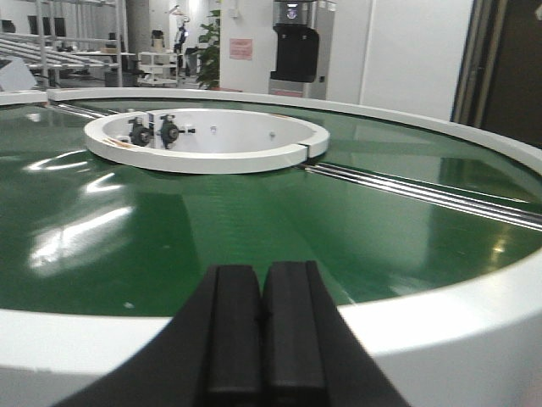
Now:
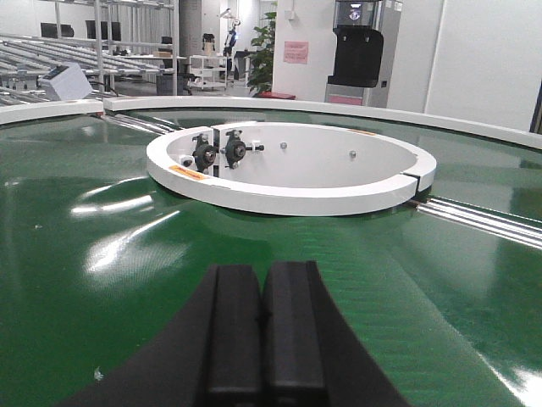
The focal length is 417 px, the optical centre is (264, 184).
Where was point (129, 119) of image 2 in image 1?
[72, 108]
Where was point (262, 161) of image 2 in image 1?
[194, 142]
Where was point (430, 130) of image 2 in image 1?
[345, 116]
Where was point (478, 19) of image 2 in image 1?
[403, 19]
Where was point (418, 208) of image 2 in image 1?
[307, 169]
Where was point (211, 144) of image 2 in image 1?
[146, 127]
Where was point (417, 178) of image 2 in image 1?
[307, 146]
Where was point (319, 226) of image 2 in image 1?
[223, 181]
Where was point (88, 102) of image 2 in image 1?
[32, 92]
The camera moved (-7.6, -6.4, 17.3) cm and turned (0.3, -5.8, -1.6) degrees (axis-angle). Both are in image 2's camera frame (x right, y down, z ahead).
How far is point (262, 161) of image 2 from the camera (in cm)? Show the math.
Match in image 1: (194, 142)
Lens distortion: small
Without the rotation = (194, 142) rotated by (-0.3, 5.8, 1.6) degrees = (238, 143)
Parallax in x = 238 - 262 = -24 px
Pixels from centre = 238 - 264 = -26 px
Depth = (focal length * move right - pixels from centre * move ahead) / parallax = (417 * (-7.6) - (-26) * 17.3) / (-24) = (-3169.2 - (-449.8)) / (-24) = -2719.4 / (-24) = 113.3 cm
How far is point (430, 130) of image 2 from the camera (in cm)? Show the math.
Match in image 1: (345, 116)
Lens distortion: small
Without the rotation = (345, 116) rotated by (-0.3, 5.8, 1.6) degrees = (392, 119)
Parallax in x = 392 - 430 = -38 px
Pixels from centre = 392 - 264 = 128 px
Depth = (focal length * move right - pixels from centre * move ahead) / parallax = (417 * (-7.6) - 128 * 17.3) / (-38) = (-3169.2 - 2214.4) / (-38) = -5383.6 / (-38) = 141.7 cm
